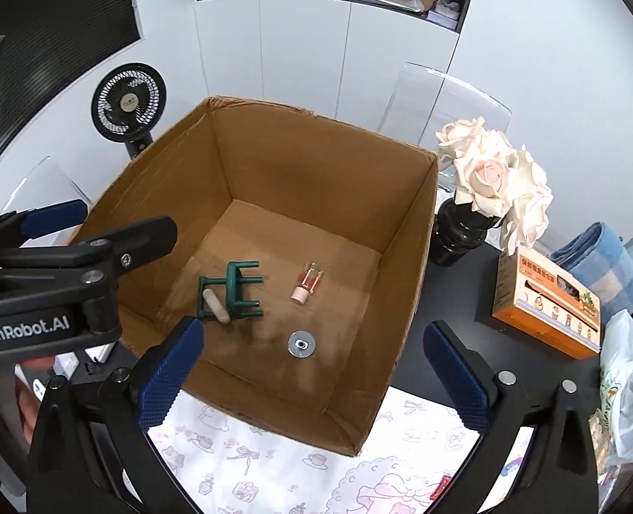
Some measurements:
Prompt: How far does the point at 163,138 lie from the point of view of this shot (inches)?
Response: Around 9.4 inches.

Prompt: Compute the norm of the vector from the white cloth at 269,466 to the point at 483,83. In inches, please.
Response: ~49.5 inches

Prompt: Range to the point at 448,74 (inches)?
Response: The camera is 27.7 inches from the point at 448,74.

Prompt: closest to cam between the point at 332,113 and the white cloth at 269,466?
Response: The white cloth at 269,466 is in front.

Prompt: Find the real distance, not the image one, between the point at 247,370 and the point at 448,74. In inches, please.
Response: Just about 42.1 inches.

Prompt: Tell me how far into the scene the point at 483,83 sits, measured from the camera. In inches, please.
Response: Somewhere near 27.4 inches.

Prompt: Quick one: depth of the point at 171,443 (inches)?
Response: 10.5 inches from the camera.

